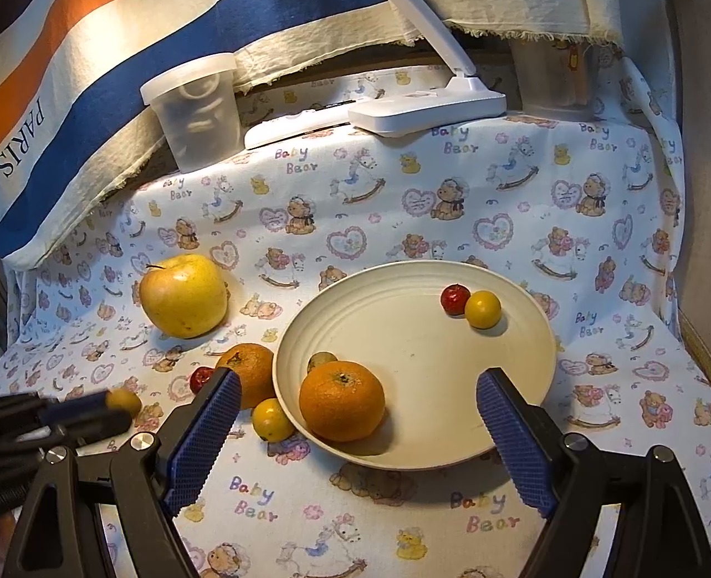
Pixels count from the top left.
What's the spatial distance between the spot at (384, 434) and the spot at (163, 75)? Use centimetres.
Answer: Just about 34.6 centimetres.
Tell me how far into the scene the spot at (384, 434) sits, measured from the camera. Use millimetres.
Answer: That's 195 millimetres.
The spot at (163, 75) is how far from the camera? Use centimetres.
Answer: Somewhere near 23.1 centimetres.
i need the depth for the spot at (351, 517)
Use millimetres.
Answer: Roughly 156 millimetres from the viewpoint.
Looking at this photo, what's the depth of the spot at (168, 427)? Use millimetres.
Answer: It's about 75 millimetres away.
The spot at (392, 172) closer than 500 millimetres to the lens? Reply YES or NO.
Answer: YES
